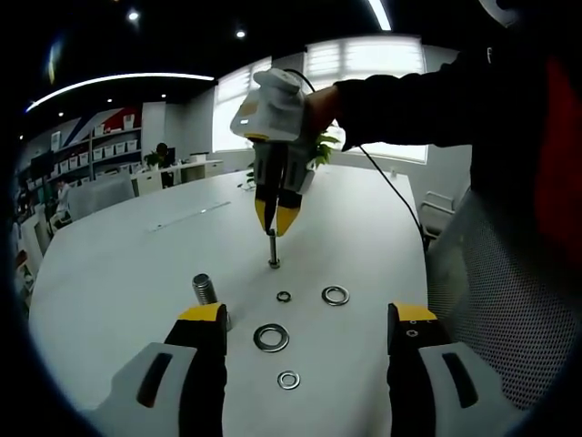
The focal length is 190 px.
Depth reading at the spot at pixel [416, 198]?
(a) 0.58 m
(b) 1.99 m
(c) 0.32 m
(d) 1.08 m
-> (b) 1.99 m
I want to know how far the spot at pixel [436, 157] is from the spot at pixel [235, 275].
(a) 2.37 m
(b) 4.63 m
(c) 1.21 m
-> (a) 2.37 m
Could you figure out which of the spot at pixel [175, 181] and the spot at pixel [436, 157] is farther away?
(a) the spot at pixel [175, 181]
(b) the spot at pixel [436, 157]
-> (a) the spot at pixel [175, 181]
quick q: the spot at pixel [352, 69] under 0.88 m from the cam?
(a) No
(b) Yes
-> (a) No
